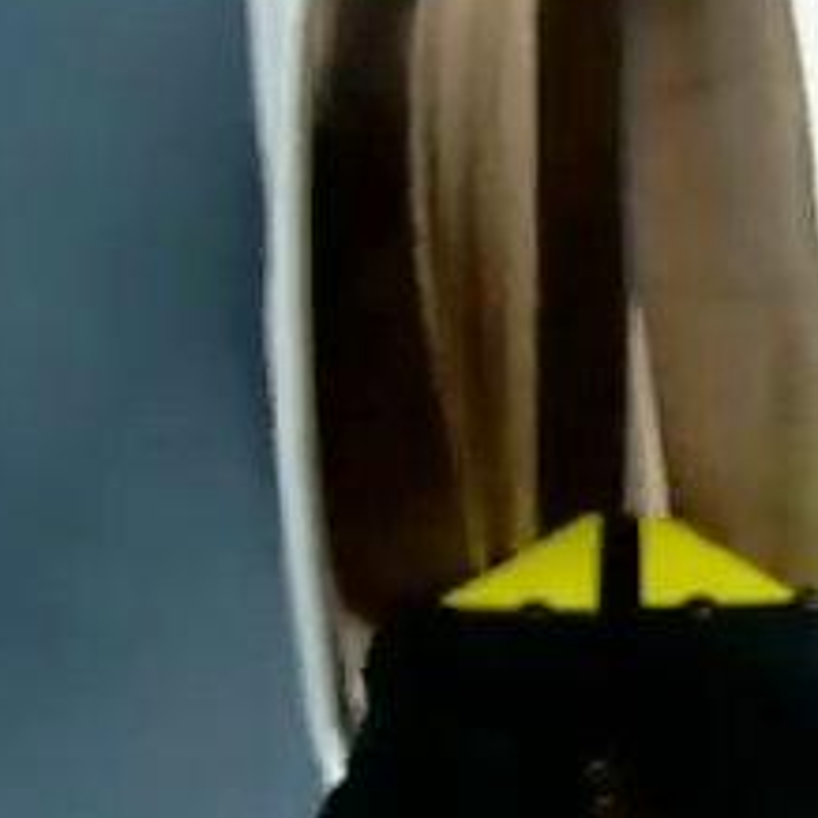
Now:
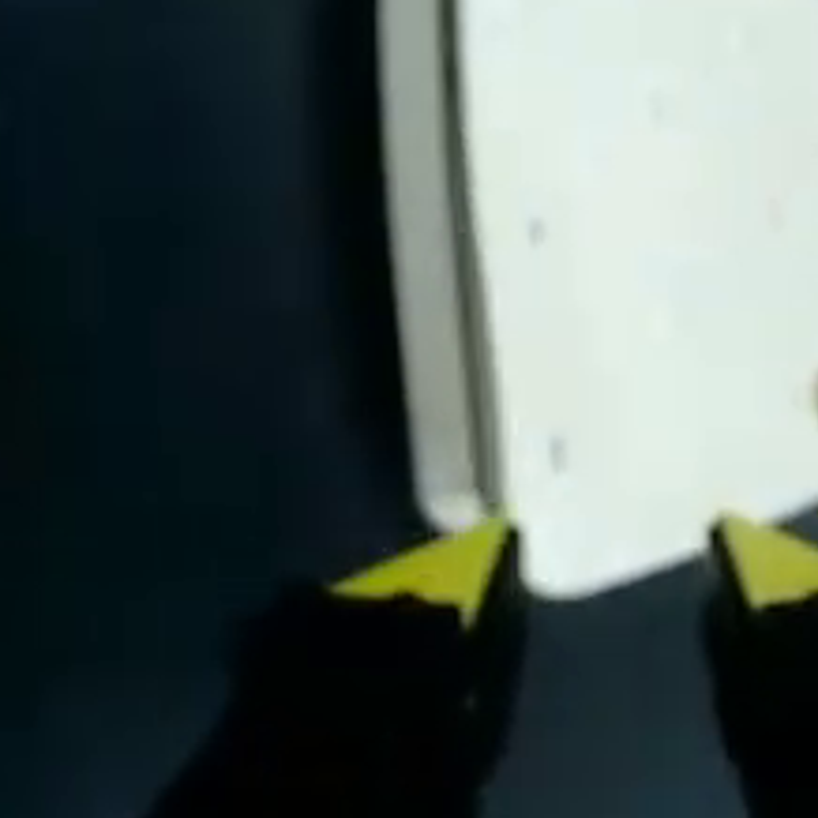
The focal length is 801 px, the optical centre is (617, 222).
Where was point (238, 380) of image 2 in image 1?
out of view
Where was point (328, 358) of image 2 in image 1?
[64, 371]
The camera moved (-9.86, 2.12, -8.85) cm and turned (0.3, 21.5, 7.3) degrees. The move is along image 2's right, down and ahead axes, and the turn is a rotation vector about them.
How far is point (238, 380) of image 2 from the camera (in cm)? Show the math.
Match in image 1: out of view, so can't triangulate
Estimated depth ≈ 16.5 cm
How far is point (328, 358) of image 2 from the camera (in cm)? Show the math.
Match in image 1: (64, 371)
Lens distortion: too large to triangulate
Estimated depth ≈ 18.2 cm
